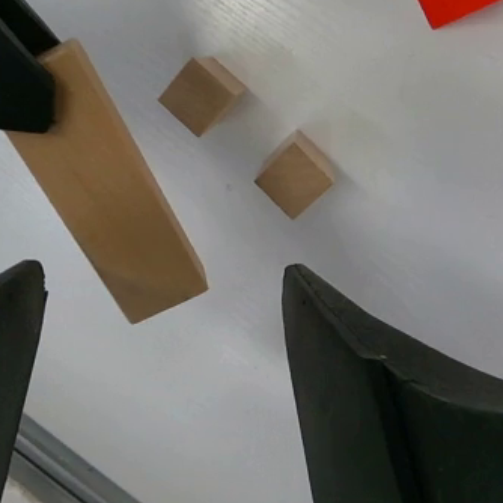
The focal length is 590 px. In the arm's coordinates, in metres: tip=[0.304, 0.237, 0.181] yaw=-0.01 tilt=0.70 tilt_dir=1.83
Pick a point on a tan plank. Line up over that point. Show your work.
Tan plank: at (109, 196)
Going straight down, the gripper lands at: (168, 265)
Error right in the image ≈ -0.013 m
Error up in the image ≈ 0.020 m
Image right, in the arm's axes = (cos(yaw), sin(yaw)) = (cos(-0.01), sin(-0.01)) = (1.000, -0.010)
Image up, in the arm's axes = (-sin(yaw), cos(yaw)) = (0.010, 1.000)
Move = error right × image right + error up × image up = -0.013 × (1.000, -0.010) + 0.020 × (0.010, 1.000) = (-0.013, 0.020) m
Target = tip + move = (0.304, 0.237) + (-0.013, 0.020) = (0.291, 0.257) m
Length of the move = √((-0.013)² + 0.020²) = 0.024 m
Lined up already (within 0.02 m)? 0.024 ≥ 0.02, so no
